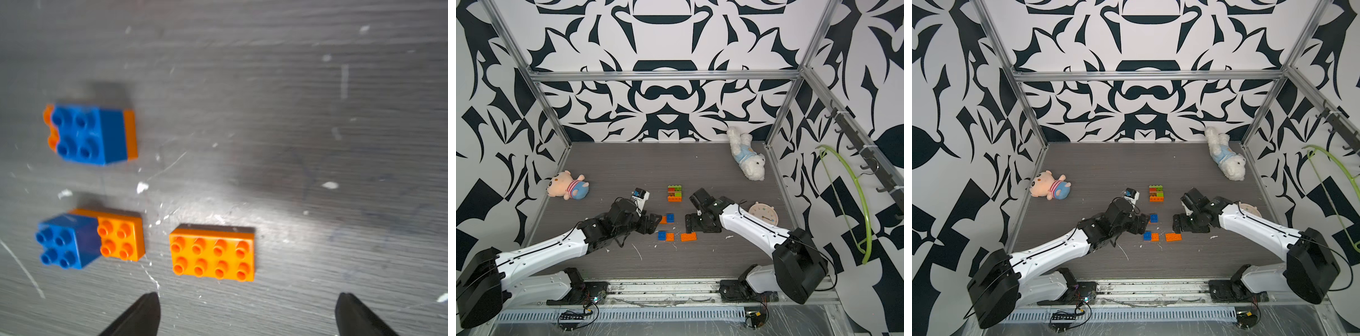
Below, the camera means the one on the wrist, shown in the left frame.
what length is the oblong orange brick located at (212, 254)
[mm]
61 millimeters

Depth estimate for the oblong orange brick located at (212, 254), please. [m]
0.145 meters

